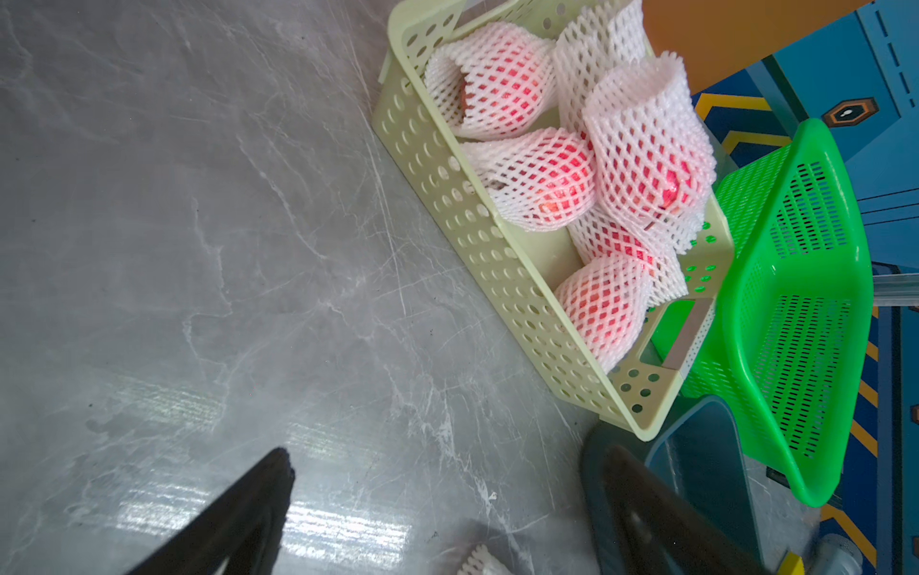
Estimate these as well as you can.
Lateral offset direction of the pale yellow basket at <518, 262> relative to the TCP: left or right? Right.
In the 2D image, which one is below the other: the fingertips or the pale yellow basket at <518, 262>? The fingertips.
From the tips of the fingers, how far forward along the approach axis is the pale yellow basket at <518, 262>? About 118 millimeters.
